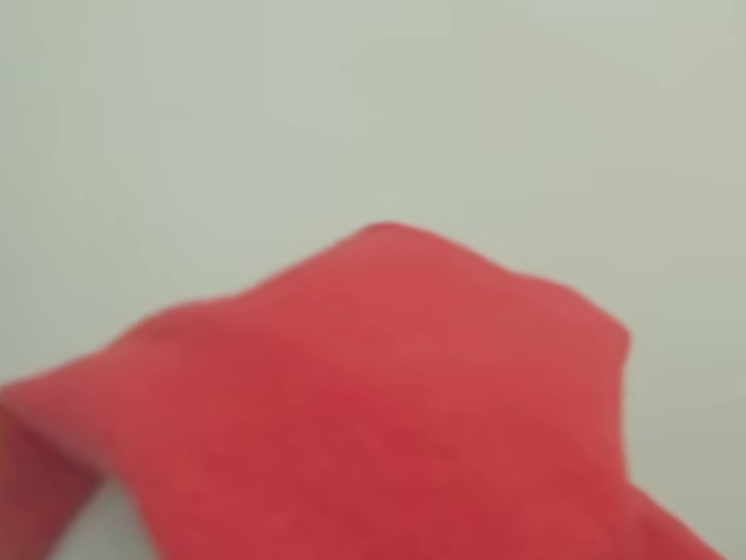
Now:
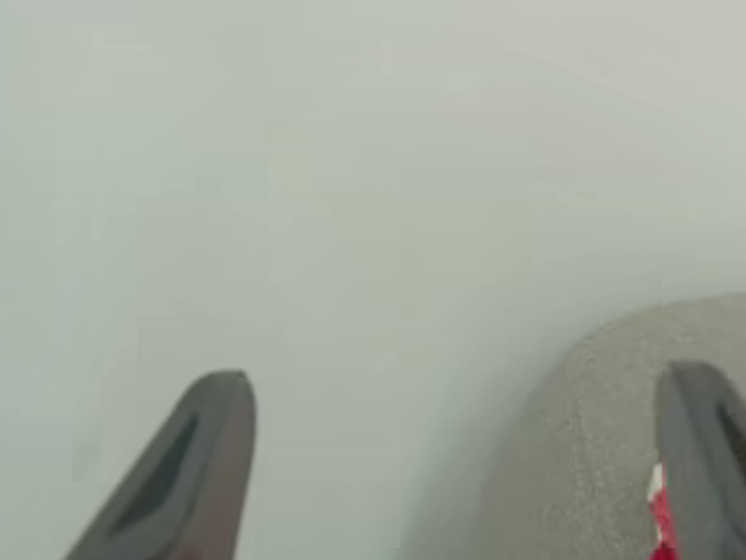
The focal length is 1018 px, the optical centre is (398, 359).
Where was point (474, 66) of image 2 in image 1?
[729, 374]
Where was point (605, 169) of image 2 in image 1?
out of view
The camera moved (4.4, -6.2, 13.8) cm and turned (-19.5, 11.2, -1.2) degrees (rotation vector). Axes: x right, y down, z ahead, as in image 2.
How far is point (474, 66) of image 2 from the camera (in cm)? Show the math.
Match in image 1: (729, 374)
Lens distortion: small
Without the rotation = (729, 374) rotated by (19.5, -11.2, 1.2) degrees = (533, 27)
Parallax in x = 533 − 474 = 59 px
Pixels from centre = 533 − 398 = 135 px
Depth = (focal length × move right − pixels from centre × move ahead) / parallax = (1018 × 4.4 − 135 × 13.8) / 59 = (4479.2 − 1863) / 59 = 2616.2 / 59 = 44.3 cm
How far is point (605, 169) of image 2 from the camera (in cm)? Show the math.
Match in image 1: out of view, so can't triangulate
Depth by eye ≈ 46.8 cm
